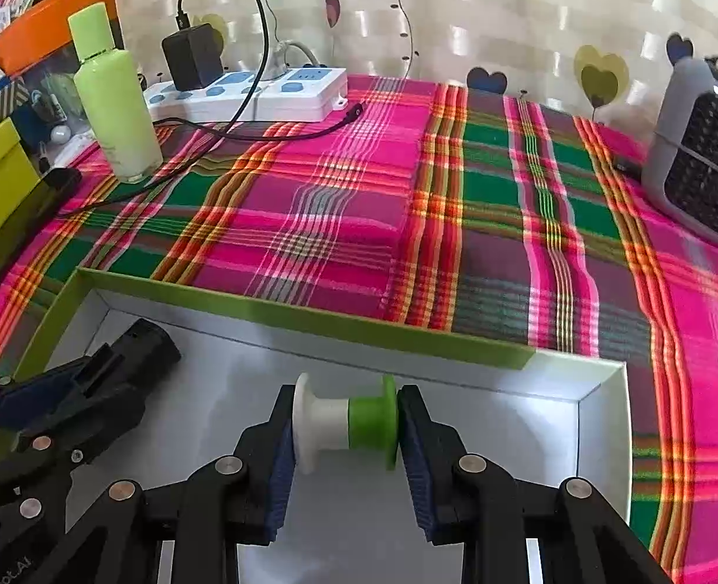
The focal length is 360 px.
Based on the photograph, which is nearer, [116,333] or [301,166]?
[116,333]

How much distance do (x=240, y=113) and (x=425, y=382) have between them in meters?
0.24

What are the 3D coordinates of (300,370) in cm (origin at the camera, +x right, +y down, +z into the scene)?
(-2.4, 3.2, 14.2)

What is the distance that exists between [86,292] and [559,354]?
213 mm

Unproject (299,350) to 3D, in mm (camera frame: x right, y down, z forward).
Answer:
(-24, 24, 143)

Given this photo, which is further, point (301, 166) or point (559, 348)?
point (301, 166)

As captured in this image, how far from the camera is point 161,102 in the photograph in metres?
0.29

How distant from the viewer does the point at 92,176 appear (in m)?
0.27

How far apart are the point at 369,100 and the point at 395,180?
0.434 ft

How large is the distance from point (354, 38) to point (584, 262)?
0.34m

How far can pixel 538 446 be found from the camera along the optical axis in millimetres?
118

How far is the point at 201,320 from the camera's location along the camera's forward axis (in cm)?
14.5

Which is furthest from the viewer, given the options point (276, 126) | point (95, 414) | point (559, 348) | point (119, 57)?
point (276, 126)

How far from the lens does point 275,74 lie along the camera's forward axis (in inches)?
11.22

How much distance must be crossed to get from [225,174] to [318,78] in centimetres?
13.1

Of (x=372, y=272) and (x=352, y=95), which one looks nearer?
(x=372, y=272)

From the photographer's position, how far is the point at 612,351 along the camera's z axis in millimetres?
142

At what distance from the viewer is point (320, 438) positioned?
0.10 m

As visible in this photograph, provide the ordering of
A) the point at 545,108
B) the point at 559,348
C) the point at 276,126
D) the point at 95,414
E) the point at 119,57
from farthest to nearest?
the point at 545,108 > the point at 276,126 > the point at 119,57 > the point at 559,348 > the point at 95,414

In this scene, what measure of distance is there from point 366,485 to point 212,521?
70 mm

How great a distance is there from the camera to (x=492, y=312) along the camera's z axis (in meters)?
0.16

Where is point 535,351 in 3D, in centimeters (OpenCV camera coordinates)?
(5.8, 1.9, 10.7)

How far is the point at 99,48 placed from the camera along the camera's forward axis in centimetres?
15.9
